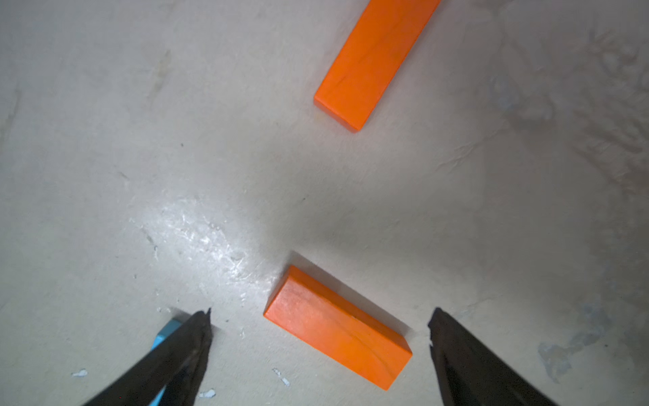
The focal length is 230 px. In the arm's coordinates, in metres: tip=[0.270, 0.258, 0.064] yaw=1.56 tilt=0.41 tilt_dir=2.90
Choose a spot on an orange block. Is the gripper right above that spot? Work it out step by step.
Orange block: at (307, 309)
Spot straight below the gripper: (315, 292)
Error right in the picture: about -0.005 m
Error up in the picture: about -0.009 m
Picture right, in the arm's axes = (cos(yaw), sin(yaw)) = (cos(1.56), sin(1.56)) = (0.011, 1.000)
Picture up, in the arm's axes = (-sin(yaw), cos(yaw)) = (-1.000, 0.011)
Move = error right * picture right + error up * picture up = -0.005 * (0.011, 1.000) + (-0.009) * (-1.000, 0.011) = (0.009, -0.005) m
Goal = tip + move = (0.270, 0.258) + (0.009, -0.005) = (0.279, 0.253) m
Distance to move = sqrt(0.009^2 + (-0.005)^2) = 0.010 m
Lined up (within 0.02 m)? 0.010 < 0.02, so yes
